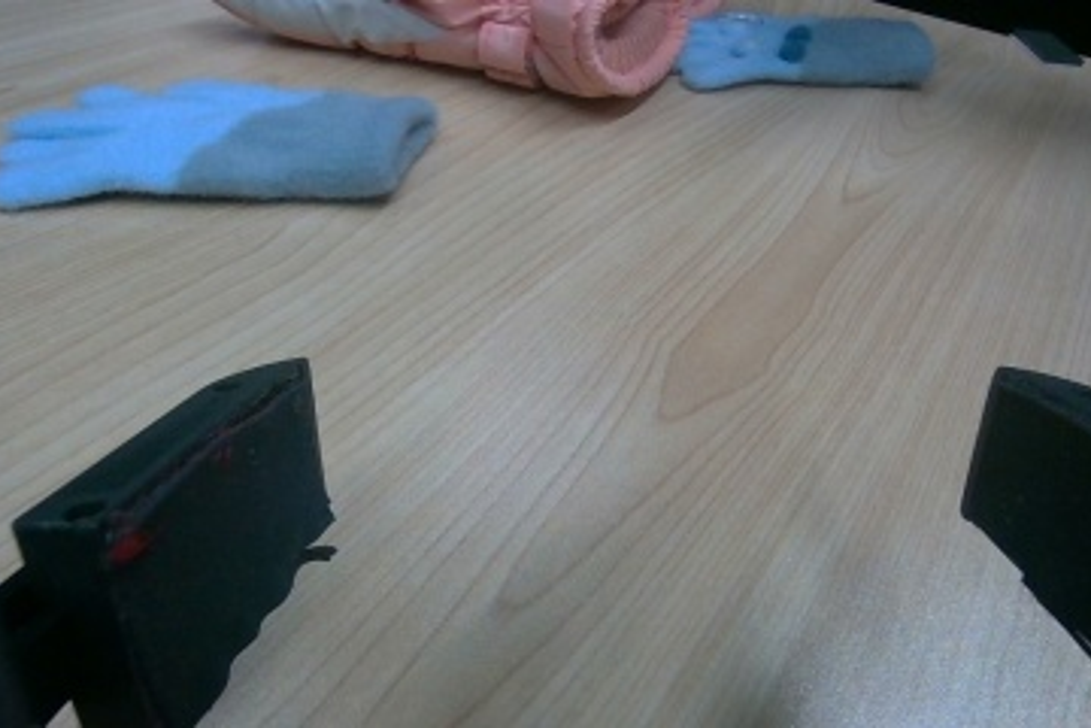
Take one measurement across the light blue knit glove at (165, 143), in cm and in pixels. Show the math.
True size ≈ 13.7 cm
Edge pixels: (3, 148), (430, 136)
Size in pixels = √((430 - 3)² + (148 - 136)²) = 427 px
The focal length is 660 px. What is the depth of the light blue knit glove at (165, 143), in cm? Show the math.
Distance from the camera = focal length · true size / size in pixels = 660 · 13.7 / 427 = 21.2 cm
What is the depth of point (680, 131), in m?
0.264
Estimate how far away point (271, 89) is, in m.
0.244
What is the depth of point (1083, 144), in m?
0.284
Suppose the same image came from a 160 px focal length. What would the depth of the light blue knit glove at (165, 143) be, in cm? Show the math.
Distance from the camera = focal length · true size / size in pixels = 160 · 13.7 / 427 = 5.1 cm
